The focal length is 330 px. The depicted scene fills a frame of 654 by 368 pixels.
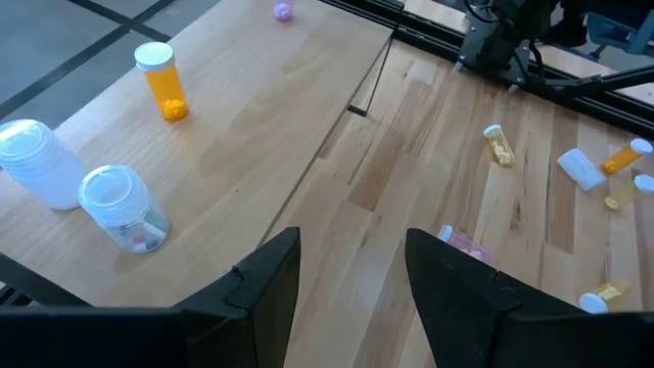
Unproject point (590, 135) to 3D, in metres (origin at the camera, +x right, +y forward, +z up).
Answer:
(0.454, 0.569, 0.089)

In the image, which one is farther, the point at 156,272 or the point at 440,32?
the point at 440,32

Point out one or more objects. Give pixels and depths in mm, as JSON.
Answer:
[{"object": "orange bottle", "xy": [164, 83], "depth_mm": 256}]

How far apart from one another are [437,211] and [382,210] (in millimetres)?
77

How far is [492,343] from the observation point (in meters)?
0.062

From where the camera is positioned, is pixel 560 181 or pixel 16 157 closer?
pixel 16 157

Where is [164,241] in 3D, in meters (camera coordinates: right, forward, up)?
(-0.116, 0.231, -0.039)

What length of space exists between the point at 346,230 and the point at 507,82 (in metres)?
0.426

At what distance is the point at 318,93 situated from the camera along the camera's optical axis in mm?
328

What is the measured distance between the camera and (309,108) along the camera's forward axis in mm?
316

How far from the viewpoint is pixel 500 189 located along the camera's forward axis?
0.482 m

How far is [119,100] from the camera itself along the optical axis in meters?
0.292

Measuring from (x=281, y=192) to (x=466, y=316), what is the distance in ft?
0.681

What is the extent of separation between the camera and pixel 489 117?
56.2 centimetres

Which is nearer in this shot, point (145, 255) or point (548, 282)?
point (145, 255)

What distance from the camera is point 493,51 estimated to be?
0.588 m

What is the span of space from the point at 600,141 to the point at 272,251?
687 millimetres

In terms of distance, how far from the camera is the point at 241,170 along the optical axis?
271mm
